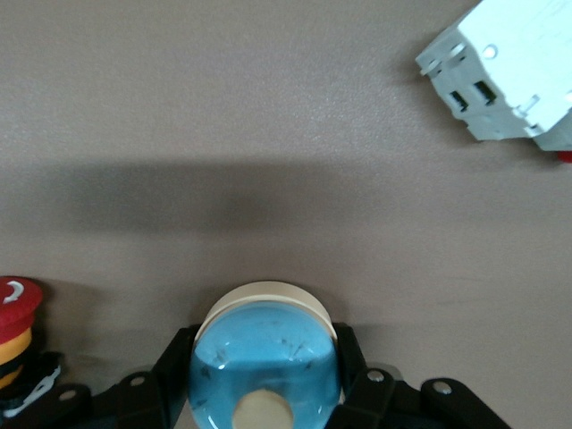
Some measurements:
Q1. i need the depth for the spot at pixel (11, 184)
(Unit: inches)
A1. 6 inches.

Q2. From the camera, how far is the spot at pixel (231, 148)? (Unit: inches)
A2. 5 inches.

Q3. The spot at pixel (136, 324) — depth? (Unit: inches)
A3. 6 inches.

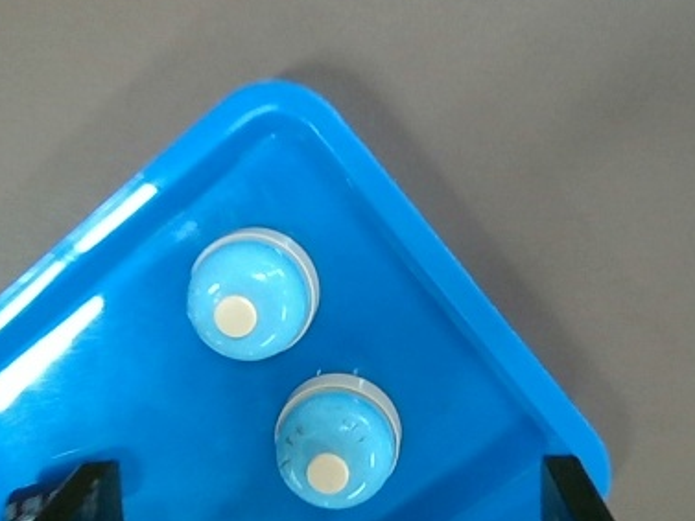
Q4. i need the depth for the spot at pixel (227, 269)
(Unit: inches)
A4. 13 inches.

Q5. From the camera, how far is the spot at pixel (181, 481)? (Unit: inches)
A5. 16 inches.

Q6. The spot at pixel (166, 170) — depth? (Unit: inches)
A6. 13 inches.

